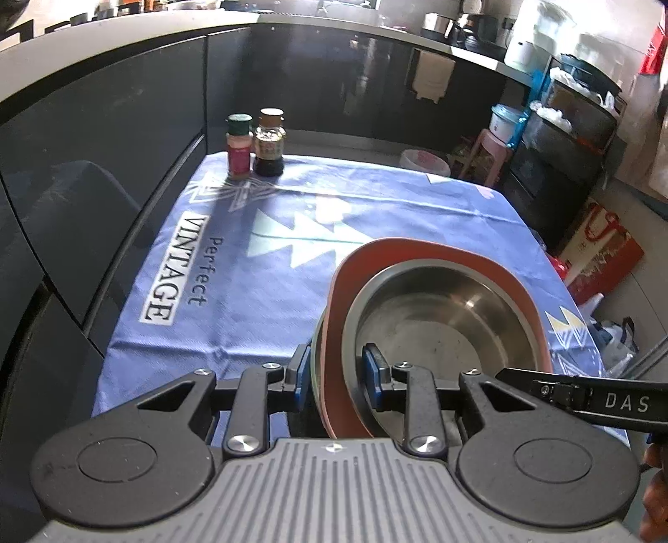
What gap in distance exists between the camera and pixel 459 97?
1441 millimetres

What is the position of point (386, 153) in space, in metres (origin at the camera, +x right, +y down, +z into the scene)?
(0.319, -0.765, 1.776)

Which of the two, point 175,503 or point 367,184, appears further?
point 367,184

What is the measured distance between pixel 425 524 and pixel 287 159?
0.540 metres

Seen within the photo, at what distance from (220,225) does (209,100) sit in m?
0.688

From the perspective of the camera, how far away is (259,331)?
28.0 centimetres

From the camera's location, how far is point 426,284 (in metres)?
0.185

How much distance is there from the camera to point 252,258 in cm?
34.1

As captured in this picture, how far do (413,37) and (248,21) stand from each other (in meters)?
0.838

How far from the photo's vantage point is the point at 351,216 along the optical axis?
0.421 metres

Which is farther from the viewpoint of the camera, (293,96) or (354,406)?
(293,96)

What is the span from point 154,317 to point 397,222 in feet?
1.092

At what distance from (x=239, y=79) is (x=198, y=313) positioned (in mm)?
1268

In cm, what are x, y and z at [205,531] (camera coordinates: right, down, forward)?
(-2.1, 4.1, 3.5)

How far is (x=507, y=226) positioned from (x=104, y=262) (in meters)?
0.679

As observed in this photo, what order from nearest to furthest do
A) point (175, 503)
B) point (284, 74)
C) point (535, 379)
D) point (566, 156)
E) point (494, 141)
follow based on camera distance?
point (175, 503), point (535, 379), point (566, 156), point (494, 141), point (284, 74)

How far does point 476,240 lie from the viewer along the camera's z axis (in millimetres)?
440

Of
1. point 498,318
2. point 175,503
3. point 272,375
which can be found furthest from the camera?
point 498,318

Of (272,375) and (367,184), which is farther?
(367,184)

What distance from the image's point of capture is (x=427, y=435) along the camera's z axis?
0.212 feet

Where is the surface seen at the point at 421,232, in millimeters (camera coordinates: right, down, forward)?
(123, -67, 427)

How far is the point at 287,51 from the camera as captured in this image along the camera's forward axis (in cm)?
129.8

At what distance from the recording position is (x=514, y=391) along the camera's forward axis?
0.259ft
